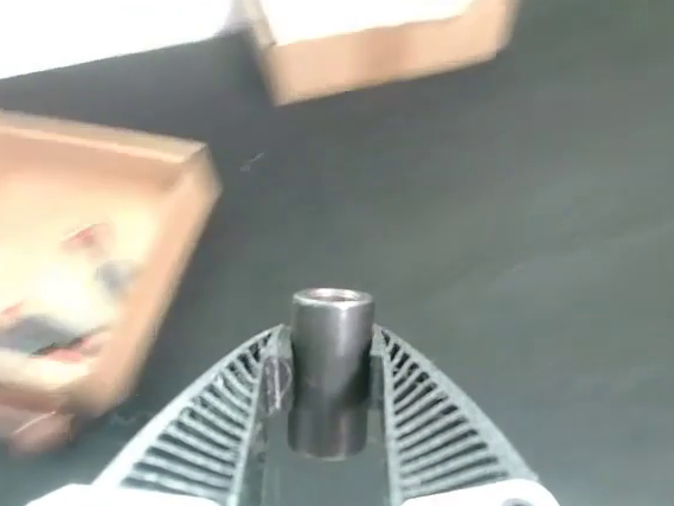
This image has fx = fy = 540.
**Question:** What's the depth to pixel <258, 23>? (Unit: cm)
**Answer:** approx. 39.2cm

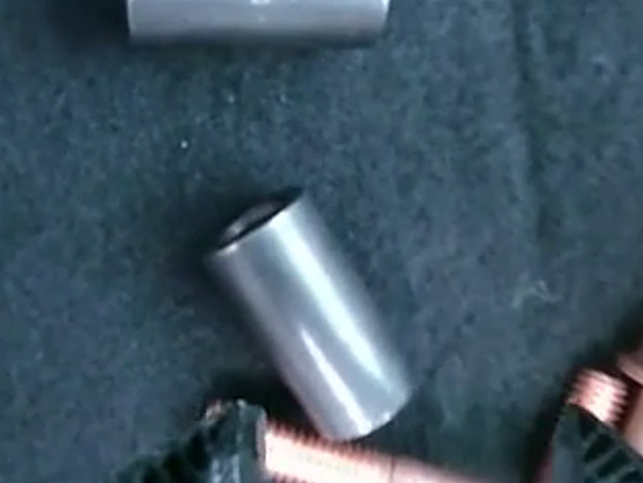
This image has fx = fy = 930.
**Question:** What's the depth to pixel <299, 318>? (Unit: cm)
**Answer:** approx. 14.7cm

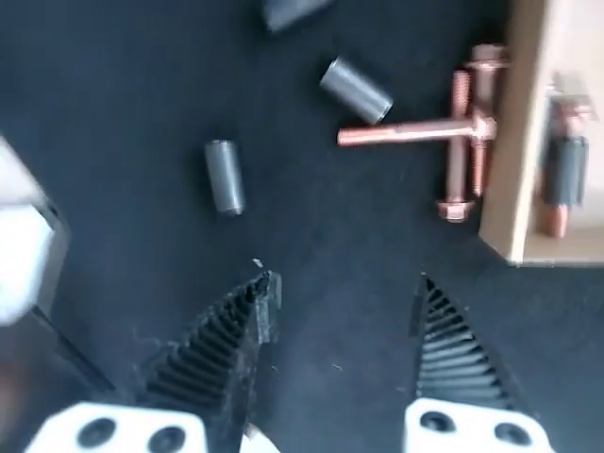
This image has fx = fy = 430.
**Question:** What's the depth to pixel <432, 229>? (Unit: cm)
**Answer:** approx. 25.5cm

